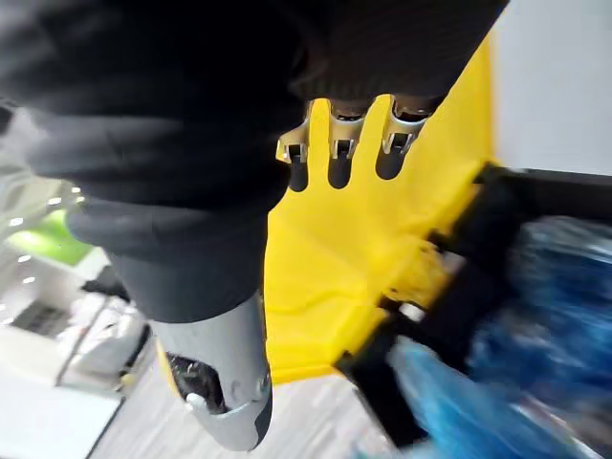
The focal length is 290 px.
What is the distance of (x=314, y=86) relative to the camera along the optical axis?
0.222ft

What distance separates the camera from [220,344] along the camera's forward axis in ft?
0.230

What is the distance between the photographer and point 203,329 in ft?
0.219

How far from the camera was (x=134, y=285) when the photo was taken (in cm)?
6.4

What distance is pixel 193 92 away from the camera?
0.138 ft

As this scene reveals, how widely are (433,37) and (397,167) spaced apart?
0.115 metres

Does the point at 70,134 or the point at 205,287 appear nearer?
the point at 70,134

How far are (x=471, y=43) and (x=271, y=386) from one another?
4.16 inches

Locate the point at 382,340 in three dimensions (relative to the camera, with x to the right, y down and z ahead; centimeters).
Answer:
(9.1, 10.8, 31.2)

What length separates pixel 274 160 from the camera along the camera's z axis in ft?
0.205

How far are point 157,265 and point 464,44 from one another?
3.42 inches

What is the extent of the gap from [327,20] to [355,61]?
0.042ft

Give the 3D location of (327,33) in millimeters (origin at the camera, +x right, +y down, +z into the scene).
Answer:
(5, -38, 53)

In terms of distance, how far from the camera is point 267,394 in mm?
82

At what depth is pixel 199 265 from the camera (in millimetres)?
60

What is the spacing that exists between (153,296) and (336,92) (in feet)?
0.223

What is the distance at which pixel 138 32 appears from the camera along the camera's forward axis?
37mm

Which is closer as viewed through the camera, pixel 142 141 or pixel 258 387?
pixel 142 141

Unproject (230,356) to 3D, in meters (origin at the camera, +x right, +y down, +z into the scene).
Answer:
(-0.017, 0.029, 0.072)

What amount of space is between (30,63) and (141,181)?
0.020 metres
